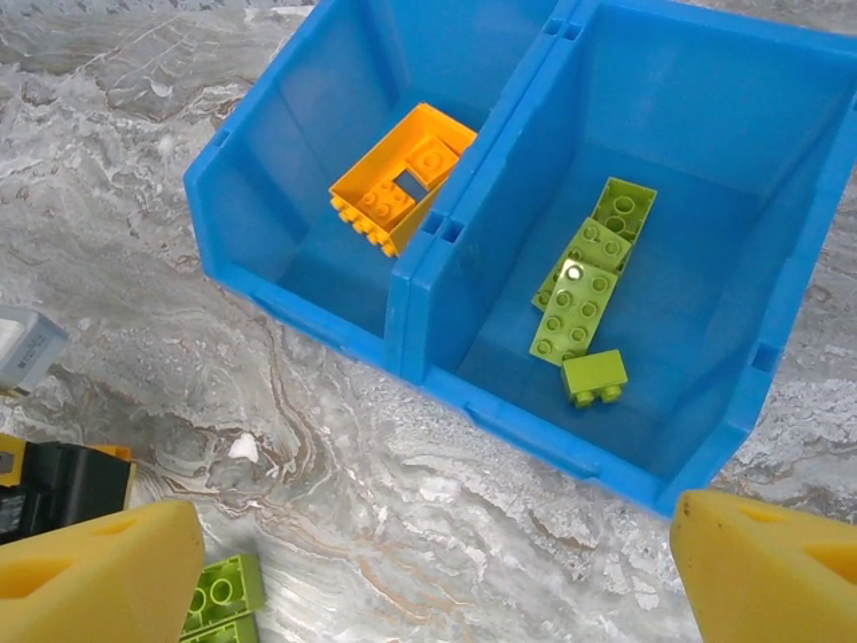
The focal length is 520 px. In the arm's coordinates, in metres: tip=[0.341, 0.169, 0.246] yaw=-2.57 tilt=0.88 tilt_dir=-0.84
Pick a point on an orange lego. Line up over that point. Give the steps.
Orange lego: pixel (421, 150)
Where the gripper would land: (509, 543)
Offset right in the picture: about -0.044 m
Offset up in the picture: about 0.273 m
Picture right, in the arm's axes = (cos(yaw), sin(yaw)) = (cos(-2.57), sin(-2.57)) = (-0.841, -0.541)
Picture up, in the arm's axes = (-sin(yaw), cos(yaw)) = (0.541, -0.841)
Move = offset right * picture right + offset up * picture up = -0.044 * (-0.841, -0.541) + 0.273 * (0.541, -0.841) = (0.185, -0.206) m
New position = tip + move = (0.341, 0.169) + (0.185, -0.206) = (0.526, -0.037) m
Length of the move = sqrt(0.185^2 + (-0.206)^2) = 0.277 m
Lined up before the move (within 0.02 m)? 0.277 >= 0.02, so no
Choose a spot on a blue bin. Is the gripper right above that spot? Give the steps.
Blue bin: pixel (725, 113)
Where the gripper would land: (509, 543)
Offset right in the picture: about 0.146 m
Offset up in the picture: about 0.226 m
Picture right, in the arm's axes = (cos(yaw), sin(yaw)) = (cos(-2.57), sin(-2.57)) = (-0.841, -0.541)
Picture up, in the arm's axes = (-sin(yaw), cos(yaw)) = (0.541, -0.841)
Move = offset right * picture right + offset up * picture up = 0.146 * (-0.841, -0.541) + 0.226 * (0.541, -0.841) = (-0.001, -0.269) m
New position = tip + move = (0.341, 0.169) + (-0.001, -0.269) = (0.340, -0.100) m
Length of the move = sqrt((-0.001)^2 + (-0.269)^2) = 0.269 m
Lined up (within 0.02 m)? 0.269 >= 0.02, so no
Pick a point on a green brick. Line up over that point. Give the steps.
Green brick: pixel (576, 307)
Where the gripper would land: (509, 543)
Offset right in the picture: about 0.051 m
Offset up in the picture: about 0.128 m
Picture right, in the arm's axes = (cos(yaw), sin(yaw)) = (cos(-2.57), sin(-2.57)) = (-0.841, -0.541)
Picture up, in the arm's axes = (-sin(yaw), cos(yaw)) = (0.541, -0.841)
Move = offset right * picture right + offset up * picture up = 0.051 * (-0.841, -0.541) + 0.128 * (0.541, -0.841) = (0.026, -0.135) m
New position = tip + move = (0.341, 0.169) + (0.026, -0.135) = (0.367, 0.034) m
Length of the move = sqrt(0.026^2 + (-0.135)^2) = 0.137 m
Lined up before the move (within 0.02 m)? 0.137 >= 0.02, so no
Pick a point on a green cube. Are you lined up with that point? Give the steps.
Green cube: pixel (228, 592)
Where the gripper would land: (509, 543)
Offset right in the picture: about -0.165 m
Offset up in the picture: about -0.025 m
Picture right, in the arm's axes = (cos(yaw), sin(yaw)) = (cos(-2.57), sin(-2.57)) = (-0.841, -0.541)
Picture up, in the arm's axes = (-sin(yaw), cos(yaw)) = (0.541, -0.841)
Move = offset right * picture right + offset up * picture up = -0.165 * (-0.841, -0.541) + (-0.025) * (0.541, -0.841) = (0.125, 0.110) m
New position = tip + move = (0.341, 0.169) + (0.125, 0.110) = (0.466, 0.279) m
Length of the move = sqrt(0.125^2 + 0.110^2) = 0.167 m
Lined up (within 0.02 m)? 0.167 >= 0.02, so no
